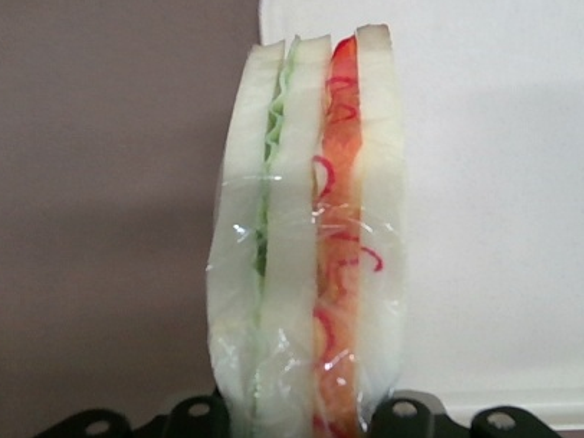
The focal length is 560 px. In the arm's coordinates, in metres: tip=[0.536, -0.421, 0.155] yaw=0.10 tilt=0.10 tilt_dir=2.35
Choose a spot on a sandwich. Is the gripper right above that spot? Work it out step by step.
Sandwich: at (309, 267)
Spot straight below the gripper: (310, 365)
Error right in the image ≈ 0.005 m
Error up in the image ≈ 0.036 m
Image right, in the arm's axes = (cos(yaw), sin(yaw)) = (cos(0.10), sin(0.10)) = (0.995, 0.100)
Image up, in the arm's axes = (-sin(yaw), cos(yaw)) = (-0.100, 0.995)
Move = error right × image right + error up × image up = 0.005 × (0.995, 0.100) + 0.036 × (-0.100, 0.995) = (0.001, 0.036) m
New position = tip + move = (0.536, -0.421) + (0.001, 0.036) = (0.537, -0.385) m
Length of the move = √(0.001² + 0.036²) = 0.036 m
Lined up (within 0.02 m)? 0.036 ≥ 0.02, so no
